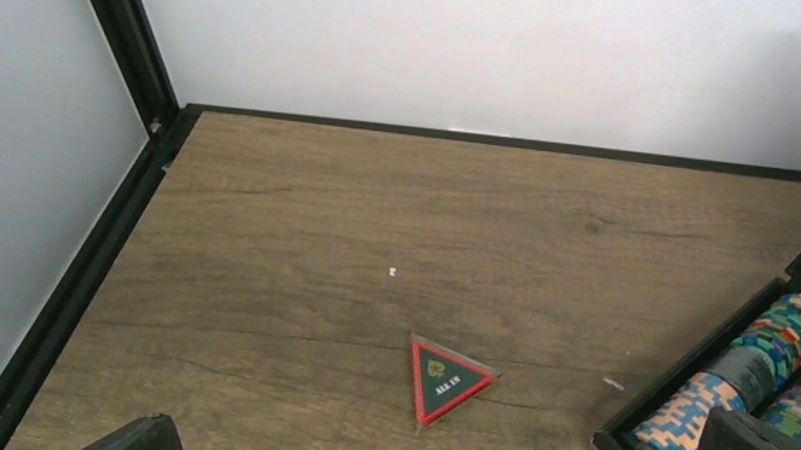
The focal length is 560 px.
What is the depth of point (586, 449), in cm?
36.0
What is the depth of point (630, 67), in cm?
49.7
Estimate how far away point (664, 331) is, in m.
0.420
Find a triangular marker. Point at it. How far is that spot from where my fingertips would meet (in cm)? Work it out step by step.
Where the fingertips would meet: pixel (441, 447), depth ≈ 9.5 cm
Triangular marker: pixel (449, 378), depth ≈ 38.1 cm
Forward = object depth − fingertip depth = 38.1 − 9.5 = 28.6 cm
Right of the fingertips ≈ 0.8 cm
Down from the fingertips ≈ 5.7 cm
Total distance = √(forward² + right² + down²) = √(28.6² + 0.8² + 5.7²) = 29.2 cm
